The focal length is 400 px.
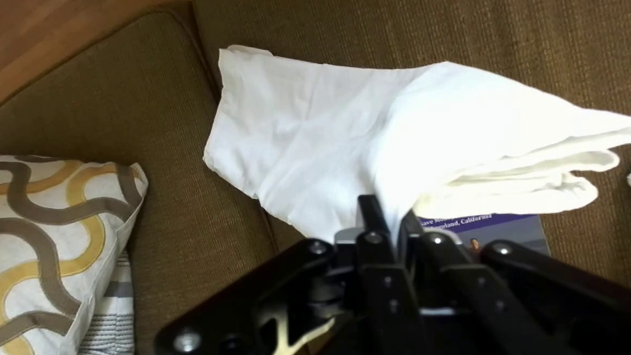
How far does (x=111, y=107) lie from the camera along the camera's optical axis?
61.0cm

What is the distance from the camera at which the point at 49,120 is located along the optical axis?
2.176 feet

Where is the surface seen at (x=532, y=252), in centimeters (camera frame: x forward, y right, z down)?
(12.2, 6.6, 2.3)

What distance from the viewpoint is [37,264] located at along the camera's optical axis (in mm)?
486

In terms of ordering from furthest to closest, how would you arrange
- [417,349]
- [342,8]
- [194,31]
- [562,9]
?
[194,31] → [342,8] → [562,9] → [417,349]

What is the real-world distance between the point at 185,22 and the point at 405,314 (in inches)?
22.62

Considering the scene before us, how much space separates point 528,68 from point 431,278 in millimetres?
369

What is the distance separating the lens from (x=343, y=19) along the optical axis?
0.458 meters

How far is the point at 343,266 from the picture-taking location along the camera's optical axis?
0.400 ft

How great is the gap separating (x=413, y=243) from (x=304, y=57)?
39.0 cm

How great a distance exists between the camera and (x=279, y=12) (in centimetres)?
48.6

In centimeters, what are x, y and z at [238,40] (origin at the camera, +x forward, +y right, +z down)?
(51.6, -10.0, -17.9)

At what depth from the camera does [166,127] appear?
57.8 centimetres

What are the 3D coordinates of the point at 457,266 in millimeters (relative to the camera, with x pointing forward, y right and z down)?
(107, 38, 24)

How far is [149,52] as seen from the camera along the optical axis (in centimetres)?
57.2

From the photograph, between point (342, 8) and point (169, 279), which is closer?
point (342, 8)

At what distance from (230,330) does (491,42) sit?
1.374ft

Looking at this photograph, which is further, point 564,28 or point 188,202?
point 188,202

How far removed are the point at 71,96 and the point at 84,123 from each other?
5.0cm

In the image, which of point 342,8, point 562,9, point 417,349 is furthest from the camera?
point 342,8

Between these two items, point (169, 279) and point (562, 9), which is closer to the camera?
point (562, 9)

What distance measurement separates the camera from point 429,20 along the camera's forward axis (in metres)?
0.429

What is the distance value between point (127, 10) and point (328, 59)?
3.218 feet
